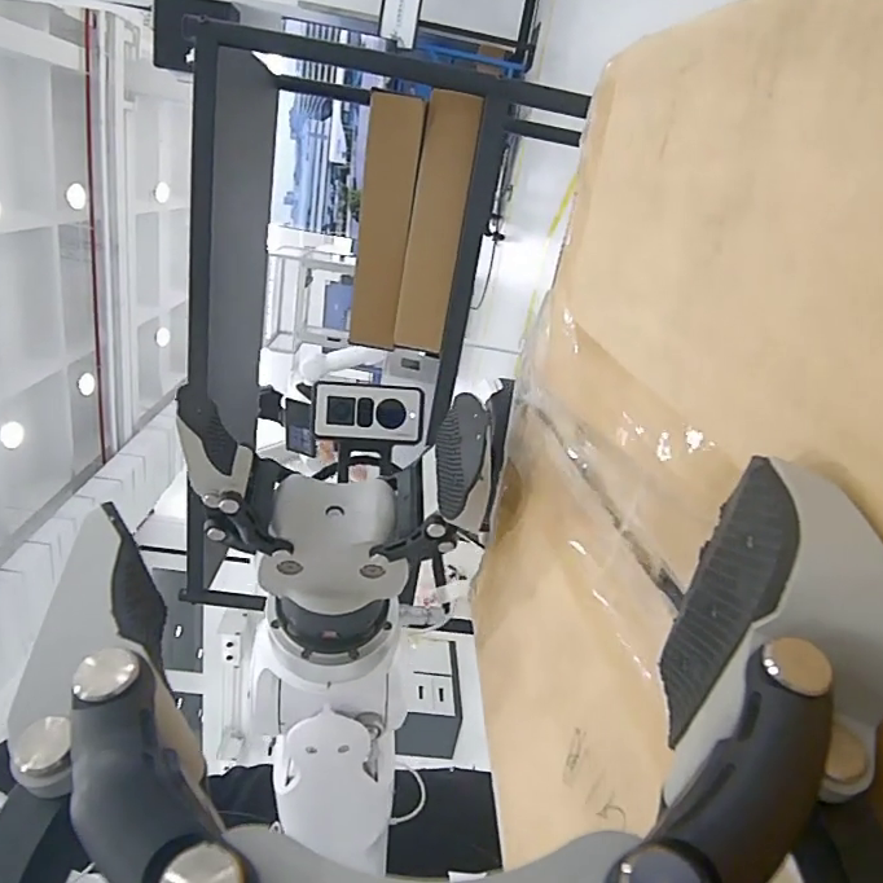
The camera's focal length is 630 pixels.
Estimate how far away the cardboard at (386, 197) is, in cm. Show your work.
Real size ≈ 29.2 cm
Endpoints: (368, 345), (399, 95)
Size in pixels = √((399 − 368)² + (345 − 95)²) = 252 px
Distance = focal length × real size / size in pixels = 630 × 29.2 / 252 = 73.0 cm
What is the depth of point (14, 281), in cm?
451.0
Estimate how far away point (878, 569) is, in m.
0.08
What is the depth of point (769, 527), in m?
0.09
